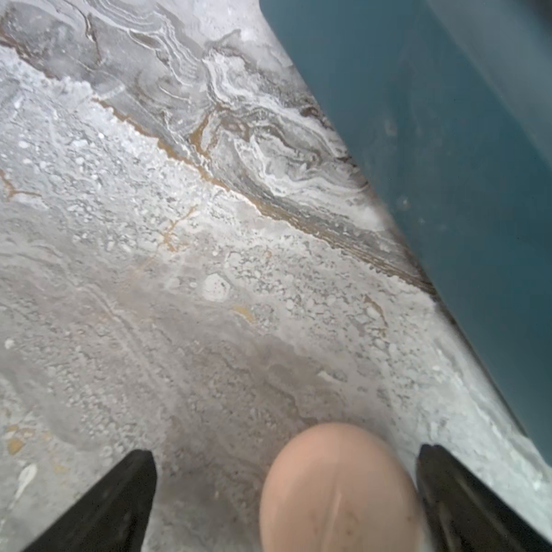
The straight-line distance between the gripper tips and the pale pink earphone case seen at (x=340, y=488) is 0.7 inches.
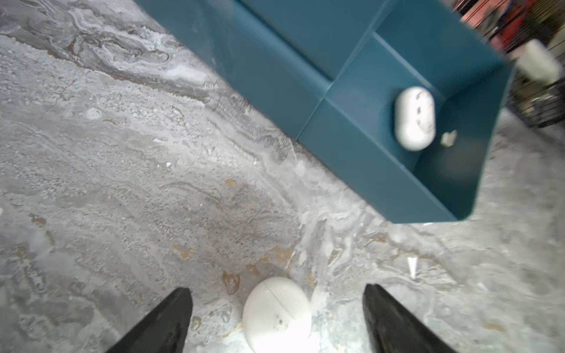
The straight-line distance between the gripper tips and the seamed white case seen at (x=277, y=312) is 2.1 inches.
